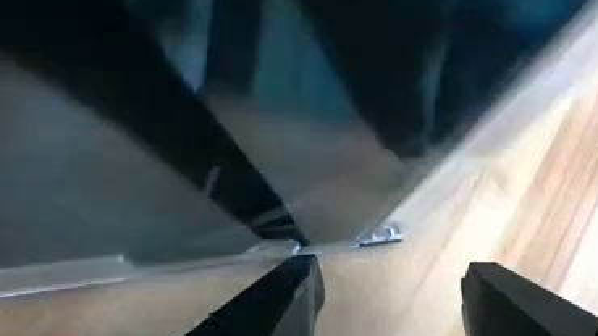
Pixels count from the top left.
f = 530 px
<question>Measure point [406, 294] to point [273, 254], straight line. Give it in cm. Digits only.</question>
<answer>3.7</answer>
<question>Point [396, 293] closer than 23 centimeters to the lens? Write 1 for yes and 0 for no.</question>
<answer>1</answer>
<question>Check whether the distance from the camera to point [370, 322] is below 30 centimeters. Write 1 for yes and 0 for no.</question>
<answer>1</answer>
<question>How far is point [370, 322] away from point [396, 293]? Give it in cm. Digits only.</question>
<answer>1.0</answer>
<question>the depth at point [273, 254]? Give it in cm. Digits only.</question>
<answer>11.3</answer>
<question>Along the viewing direction, how far away is point [406, 294]? Give it in cm. Digits only.</question>
<answer>12.7</answer>
